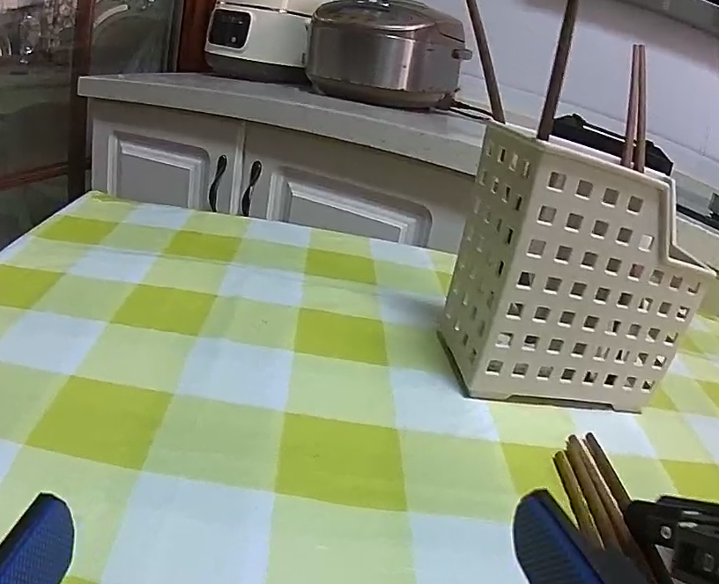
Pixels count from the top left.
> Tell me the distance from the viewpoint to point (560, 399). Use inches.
Measured from the camera, point (560, 399) is 12.7 inches away.
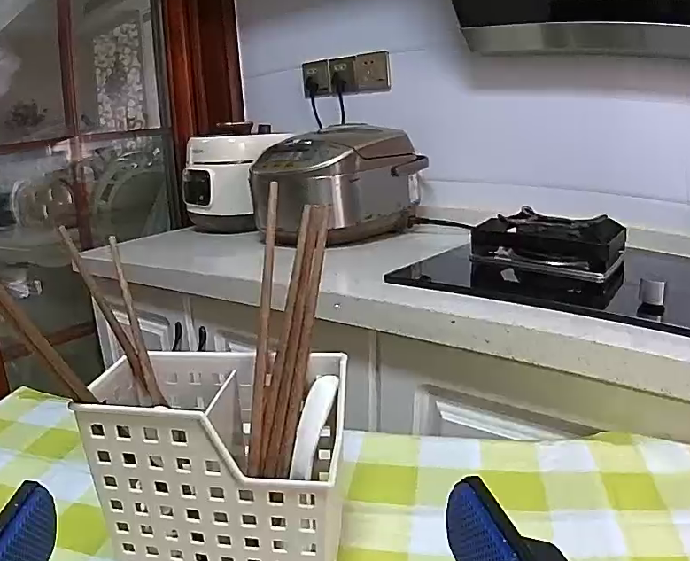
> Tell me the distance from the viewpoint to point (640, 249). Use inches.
Measured from the camera, point (640, 249) is 35.2 inches away.
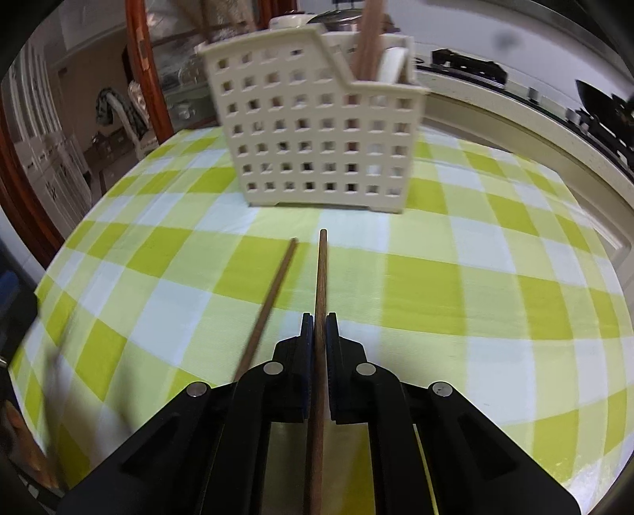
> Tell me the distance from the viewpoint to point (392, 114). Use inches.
Measured from the camera, point (392, 114) is 5.1 inches away.
